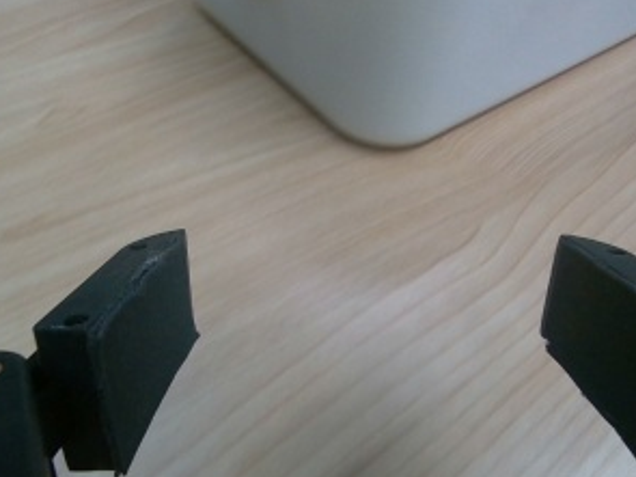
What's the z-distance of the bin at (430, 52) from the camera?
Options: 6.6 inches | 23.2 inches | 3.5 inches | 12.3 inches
6.6 inches
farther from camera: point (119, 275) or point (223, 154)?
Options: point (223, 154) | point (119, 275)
point (223, 154)
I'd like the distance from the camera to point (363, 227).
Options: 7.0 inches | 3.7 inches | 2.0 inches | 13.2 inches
7.0 inches
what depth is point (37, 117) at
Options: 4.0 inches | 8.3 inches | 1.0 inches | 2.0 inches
8.3 inches
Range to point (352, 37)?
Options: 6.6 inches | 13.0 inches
6.6 inches
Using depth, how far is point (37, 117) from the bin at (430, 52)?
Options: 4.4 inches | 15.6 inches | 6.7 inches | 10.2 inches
6.7 inches
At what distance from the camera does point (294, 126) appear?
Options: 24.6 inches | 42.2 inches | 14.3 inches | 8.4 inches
8.4 inches
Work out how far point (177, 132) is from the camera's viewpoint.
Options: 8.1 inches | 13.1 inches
8.1 inches
